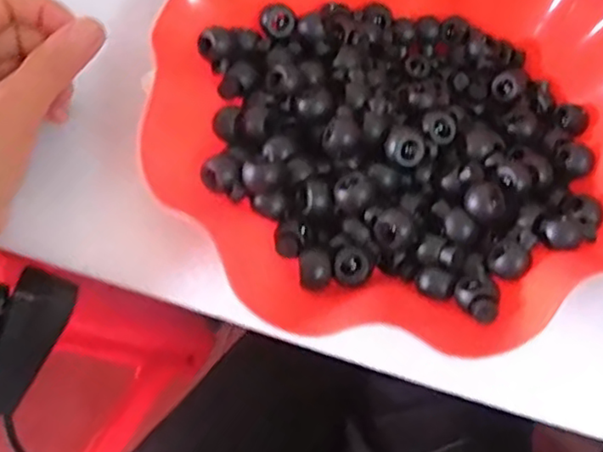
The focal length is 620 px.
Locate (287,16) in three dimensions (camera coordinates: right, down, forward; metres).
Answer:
(-0.006, -0.103, 0.303)

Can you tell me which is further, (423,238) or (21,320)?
(21,320)

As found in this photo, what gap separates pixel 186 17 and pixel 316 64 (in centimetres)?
6.4

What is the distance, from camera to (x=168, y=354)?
85.6 centimetres

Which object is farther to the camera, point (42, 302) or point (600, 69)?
point (42, 302)

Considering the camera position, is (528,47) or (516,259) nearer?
(516,259)

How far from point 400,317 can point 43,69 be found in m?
0.201

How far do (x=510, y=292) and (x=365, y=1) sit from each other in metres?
0.181

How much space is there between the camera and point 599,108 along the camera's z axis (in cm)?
28.1

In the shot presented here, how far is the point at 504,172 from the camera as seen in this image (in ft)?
0.857

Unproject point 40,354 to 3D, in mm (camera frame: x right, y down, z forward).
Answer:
(-131, 65, 349)

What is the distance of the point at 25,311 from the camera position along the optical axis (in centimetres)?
33.3

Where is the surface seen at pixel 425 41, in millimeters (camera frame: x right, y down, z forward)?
(67, -100, 326)

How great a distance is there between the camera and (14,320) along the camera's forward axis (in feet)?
1.088

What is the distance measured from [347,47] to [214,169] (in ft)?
0.292

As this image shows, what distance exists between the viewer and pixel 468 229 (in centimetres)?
25.4

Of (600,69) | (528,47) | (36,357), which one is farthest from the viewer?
(36,357)

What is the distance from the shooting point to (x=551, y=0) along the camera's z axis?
288 mm

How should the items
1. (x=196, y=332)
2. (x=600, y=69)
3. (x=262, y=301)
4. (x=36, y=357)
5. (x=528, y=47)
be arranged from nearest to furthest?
(x=262, y=301)
(x=600, y=69)
(x=528, y=47)
(x=36, y=357)
(x=196, y=332)

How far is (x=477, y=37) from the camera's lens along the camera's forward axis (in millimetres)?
308

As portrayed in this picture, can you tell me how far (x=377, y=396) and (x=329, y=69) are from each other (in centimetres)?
28.4

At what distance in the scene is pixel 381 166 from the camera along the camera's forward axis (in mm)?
274

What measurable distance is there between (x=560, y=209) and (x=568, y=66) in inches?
3.35
